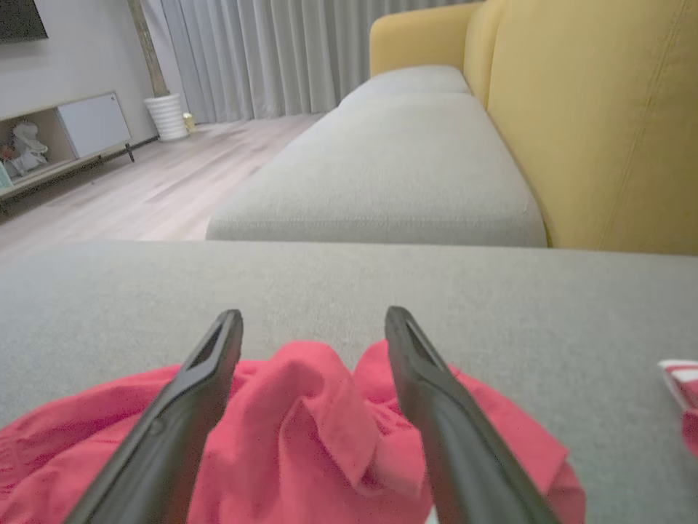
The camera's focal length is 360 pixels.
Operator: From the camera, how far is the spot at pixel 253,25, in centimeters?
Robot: 345.8
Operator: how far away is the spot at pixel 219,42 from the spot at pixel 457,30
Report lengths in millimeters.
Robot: 2404
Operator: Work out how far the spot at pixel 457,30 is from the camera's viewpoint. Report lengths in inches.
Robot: 94.9
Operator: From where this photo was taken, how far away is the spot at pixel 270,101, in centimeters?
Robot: 377.3
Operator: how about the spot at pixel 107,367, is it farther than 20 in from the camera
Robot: No.
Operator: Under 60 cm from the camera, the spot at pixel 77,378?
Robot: Yes.
